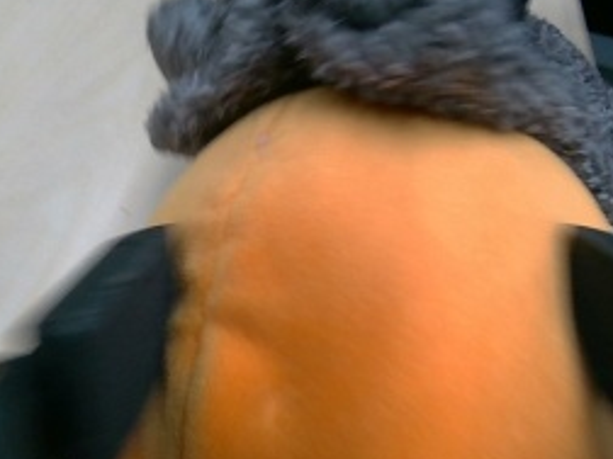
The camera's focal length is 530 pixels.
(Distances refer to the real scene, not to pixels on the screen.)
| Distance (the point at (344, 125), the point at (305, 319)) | 1.7 in |
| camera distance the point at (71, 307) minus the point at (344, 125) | -1.4 in |
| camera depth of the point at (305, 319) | 3.0 in |
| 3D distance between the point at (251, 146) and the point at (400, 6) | 1.6 in |
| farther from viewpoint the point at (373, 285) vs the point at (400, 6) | The point at (400, 6) |
